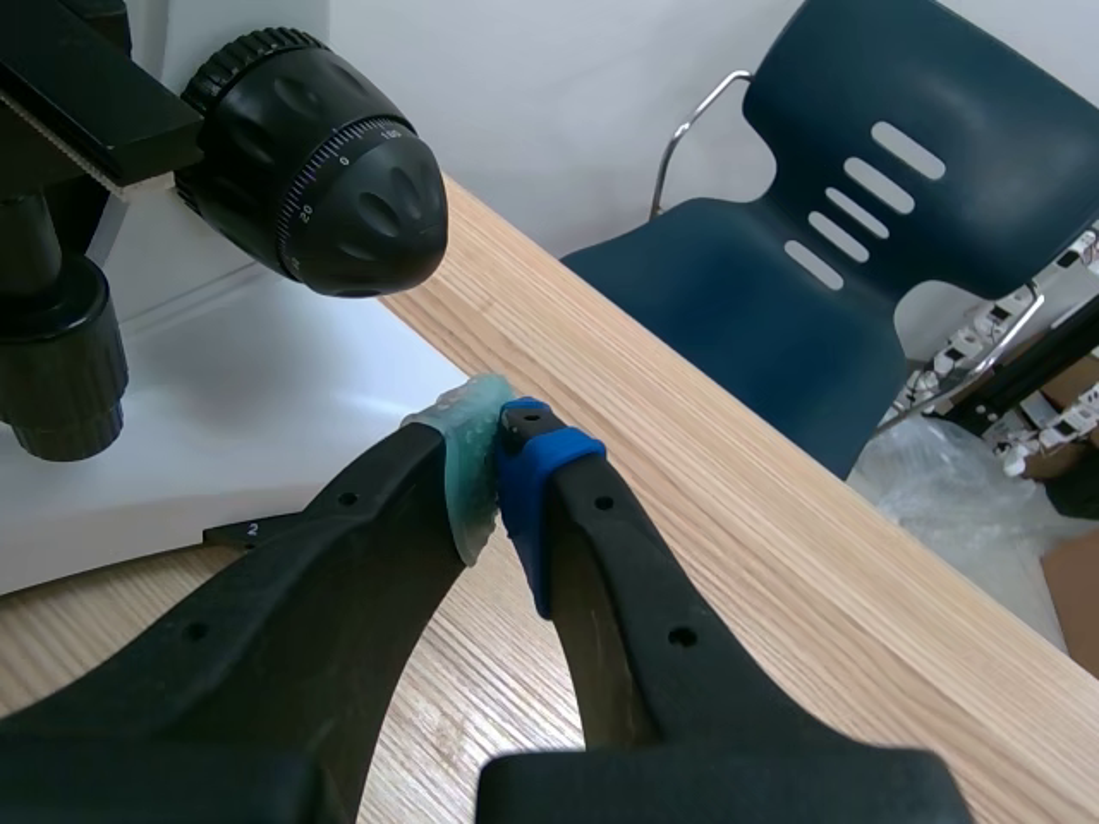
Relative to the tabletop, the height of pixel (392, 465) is 15.4 centimetres.
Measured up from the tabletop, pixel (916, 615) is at 0.0 centimetres.
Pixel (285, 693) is 16.0 centimetres above the tabletop.
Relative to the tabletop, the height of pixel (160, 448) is 5.7 centimetres.
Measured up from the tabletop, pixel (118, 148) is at 17.7 centimetres.
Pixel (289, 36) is 15.2 centimetres above the tabletop.
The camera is 23.9 centimetres above the tabletop.
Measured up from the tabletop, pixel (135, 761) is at 18.1 centimetres.
